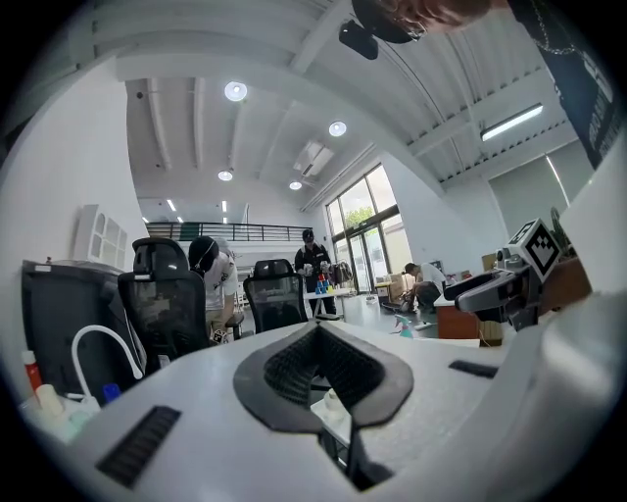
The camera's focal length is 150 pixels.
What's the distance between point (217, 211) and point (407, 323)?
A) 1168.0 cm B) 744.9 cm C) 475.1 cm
B) 744.9 cm
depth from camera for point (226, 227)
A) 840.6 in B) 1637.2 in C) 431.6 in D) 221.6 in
D) 221.6 in
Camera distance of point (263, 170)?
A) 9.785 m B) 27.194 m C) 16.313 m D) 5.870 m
D) 5.870 m
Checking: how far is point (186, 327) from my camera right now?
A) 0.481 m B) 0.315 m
A) 0.481 m
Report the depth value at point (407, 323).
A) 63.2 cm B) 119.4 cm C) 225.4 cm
A) 63.2 cm
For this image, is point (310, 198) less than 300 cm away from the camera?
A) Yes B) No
B) No
